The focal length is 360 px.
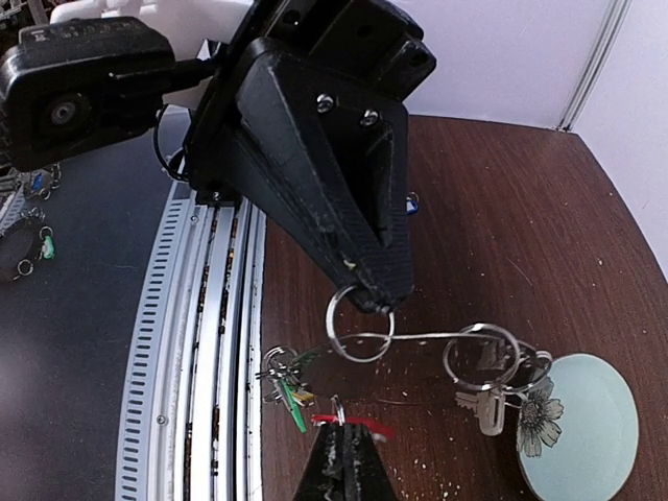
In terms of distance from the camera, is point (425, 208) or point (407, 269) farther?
point (425, 208)

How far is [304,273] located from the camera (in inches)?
17.15

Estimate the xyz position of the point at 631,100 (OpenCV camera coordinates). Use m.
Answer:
(0.605, -0.303, 0.512)

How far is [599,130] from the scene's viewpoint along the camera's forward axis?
0.623 meters

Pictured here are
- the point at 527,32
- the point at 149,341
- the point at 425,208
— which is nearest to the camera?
the point at 149,341

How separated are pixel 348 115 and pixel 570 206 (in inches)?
23.45

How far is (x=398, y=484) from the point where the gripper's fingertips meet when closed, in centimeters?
28.1

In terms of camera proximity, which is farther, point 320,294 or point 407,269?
point 320,294

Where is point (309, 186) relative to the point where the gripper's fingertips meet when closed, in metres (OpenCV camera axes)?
(-0.010, -0.072, 0.005)

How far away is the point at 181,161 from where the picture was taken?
0.543m

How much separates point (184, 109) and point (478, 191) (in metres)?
0.574

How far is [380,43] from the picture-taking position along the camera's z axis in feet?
0.365

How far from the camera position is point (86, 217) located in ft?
1.524

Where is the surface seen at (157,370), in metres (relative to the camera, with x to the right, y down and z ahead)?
(-0.204, 0.138, 0.347)

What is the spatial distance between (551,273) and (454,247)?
0.158 m

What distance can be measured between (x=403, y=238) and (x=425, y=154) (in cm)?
51.3

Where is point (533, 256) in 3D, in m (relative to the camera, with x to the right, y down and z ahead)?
(0.288, 0.013, 0.470)

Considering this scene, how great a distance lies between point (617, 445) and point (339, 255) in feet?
1.506

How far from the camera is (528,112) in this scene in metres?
0.722

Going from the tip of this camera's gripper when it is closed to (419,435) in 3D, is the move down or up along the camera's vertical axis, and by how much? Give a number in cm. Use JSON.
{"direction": "down", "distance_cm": 14.1}

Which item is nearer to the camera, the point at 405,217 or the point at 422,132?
the point at 405,217

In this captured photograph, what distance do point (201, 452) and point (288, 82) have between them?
13.97 inches

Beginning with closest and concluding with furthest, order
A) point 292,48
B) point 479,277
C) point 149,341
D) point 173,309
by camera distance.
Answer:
point 292,48 < point 149,341 < point 173,309 < point 479,277

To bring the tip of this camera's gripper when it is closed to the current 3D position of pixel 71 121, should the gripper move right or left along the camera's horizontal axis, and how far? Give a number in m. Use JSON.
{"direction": "left", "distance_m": 0.073}

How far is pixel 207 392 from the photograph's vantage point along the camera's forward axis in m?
0.341

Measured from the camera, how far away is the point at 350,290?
102mm

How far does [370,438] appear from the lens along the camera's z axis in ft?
0.264
